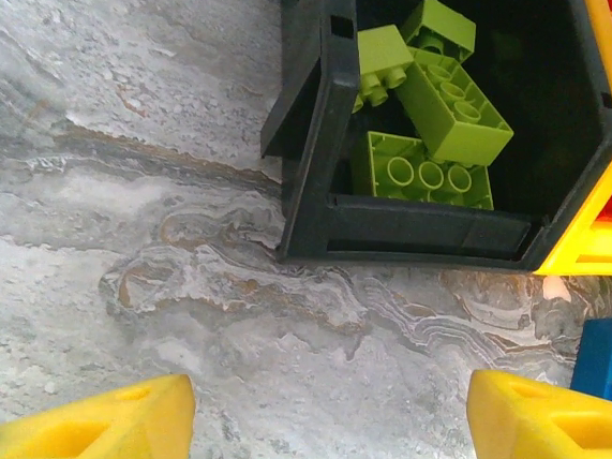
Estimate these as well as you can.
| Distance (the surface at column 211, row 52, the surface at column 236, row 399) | 15 cm |
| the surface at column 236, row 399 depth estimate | 15 cm |
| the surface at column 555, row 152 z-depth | 16 cm |
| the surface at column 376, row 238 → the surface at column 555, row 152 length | 8 cm |
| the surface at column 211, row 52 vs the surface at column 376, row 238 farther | The surface at column 211, row 52 |
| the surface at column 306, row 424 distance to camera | 16 cm |
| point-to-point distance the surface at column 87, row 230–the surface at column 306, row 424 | 11 cm |
